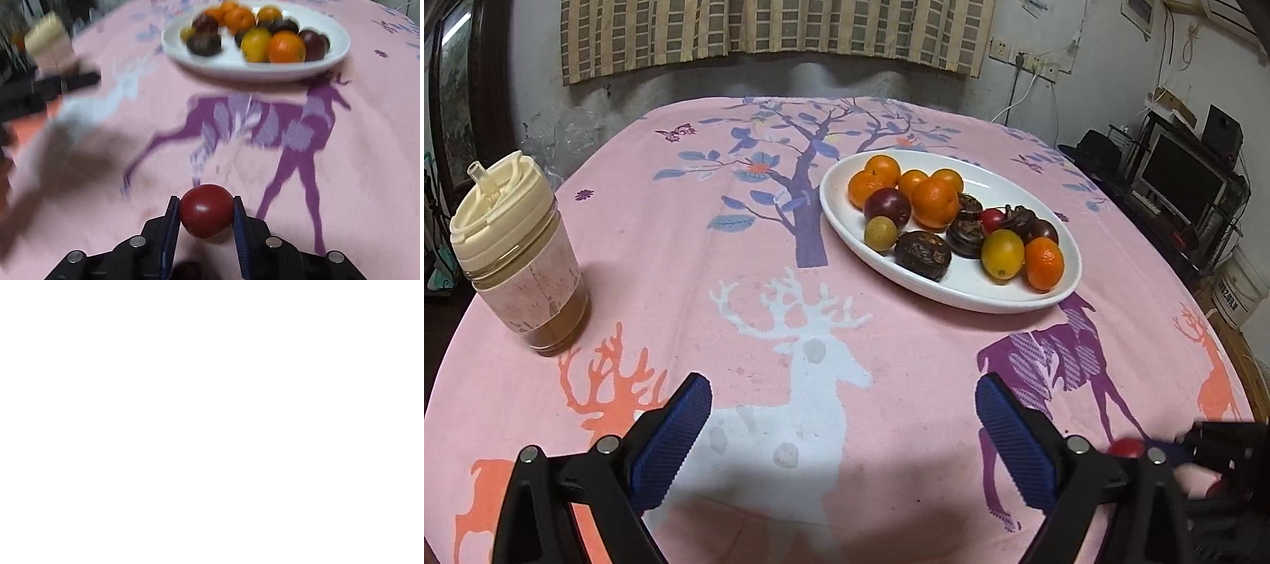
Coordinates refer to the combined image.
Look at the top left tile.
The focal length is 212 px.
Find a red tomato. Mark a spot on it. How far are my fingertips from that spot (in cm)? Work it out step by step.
Where the fingertips would meet: pixel (207, 207), depth ≈ 12.9 cm
Red tomato: pixel (205, 214), depth ≈ 10.6 cm
Ahead = object depth − fingertip depth = 10.6 − 12.9 = -2.3 cm
Right of the fingertips ≈ -0.1 cm
Down from the fingertips ≈ -0.2 cm
Straight-line distance = √(ahead² + right² + down²) = √((-2.3)² + (-0.1)² + (-0.2)²) = 2.3 cm
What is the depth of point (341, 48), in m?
0.19
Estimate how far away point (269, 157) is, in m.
0.16
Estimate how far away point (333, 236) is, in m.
0.11
